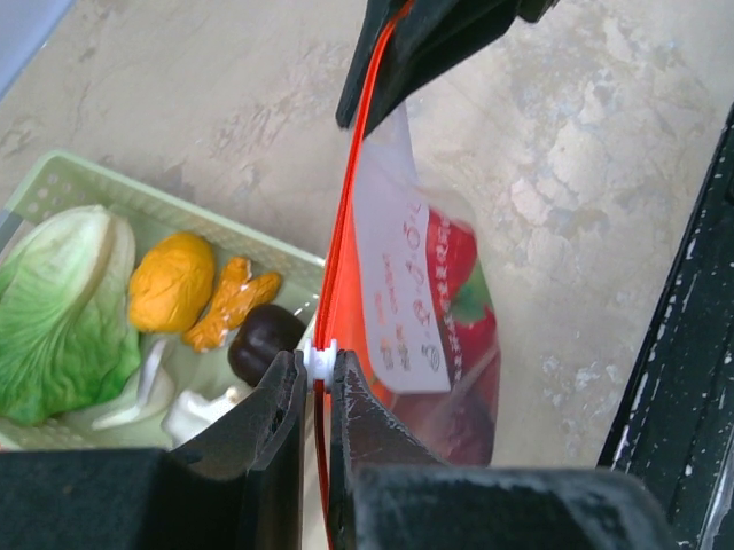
Query: Can you tell how far the point at 87,334 is from the camera? Round it. Reply in plain English.
Result: Along the camera's viewing axis, the point at 87,334 is 0.38 m out.
Query: Which is farther away in this picture, the white slider or the point at 266,22? Reply in plain English.
Result: Checking the white slider against the point at 266,22, the farther from the camera turns out to be the point at 266,22.
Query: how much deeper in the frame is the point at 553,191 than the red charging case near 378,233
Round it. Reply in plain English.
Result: There isn't a red charging case in this view.
Query: Pick the farther one: the point at 545,304 or the point at 164,182. Reply in plain English.
Result: Checking the point at 545,304 against the point at 164,182, the farther from the camera turns out to be the point at 164,182.
